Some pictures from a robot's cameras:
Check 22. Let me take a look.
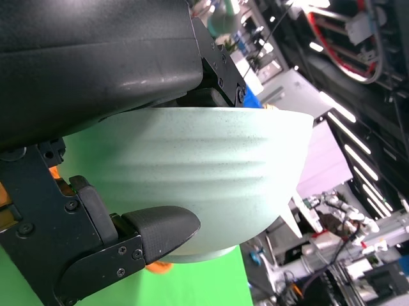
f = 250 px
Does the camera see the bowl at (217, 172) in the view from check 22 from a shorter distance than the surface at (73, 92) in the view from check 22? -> no
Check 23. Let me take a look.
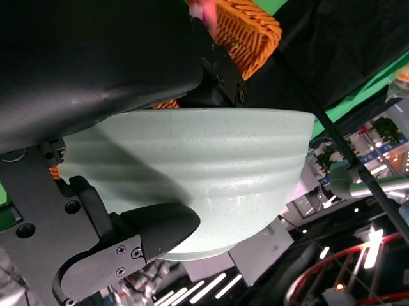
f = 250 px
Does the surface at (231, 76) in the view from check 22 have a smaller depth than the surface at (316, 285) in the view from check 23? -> yes
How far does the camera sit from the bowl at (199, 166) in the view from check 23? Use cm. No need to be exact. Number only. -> 10
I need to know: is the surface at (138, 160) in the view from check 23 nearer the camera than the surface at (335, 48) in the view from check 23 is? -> yes
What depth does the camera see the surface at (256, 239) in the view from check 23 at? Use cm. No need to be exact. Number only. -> 127
